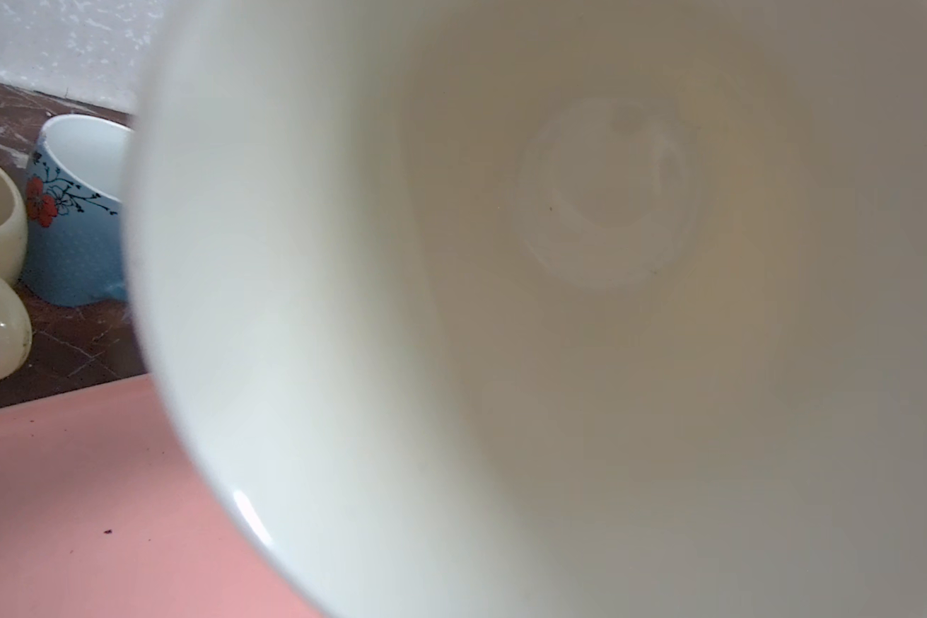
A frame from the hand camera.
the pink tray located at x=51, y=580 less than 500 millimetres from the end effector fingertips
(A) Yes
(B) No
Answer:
(A)
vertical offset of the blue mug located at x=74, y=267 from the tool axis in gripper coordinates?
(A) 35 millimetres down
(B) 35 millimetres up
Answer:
(A)
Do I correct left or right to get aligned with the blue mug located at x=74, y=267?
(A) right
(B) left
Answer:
(B)
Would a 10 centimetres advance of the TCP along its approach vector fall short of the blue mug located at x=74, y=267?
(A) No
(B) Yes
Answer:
(B)
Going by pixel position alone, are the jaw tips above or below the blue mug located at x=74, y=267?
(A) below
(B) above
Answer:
(A)
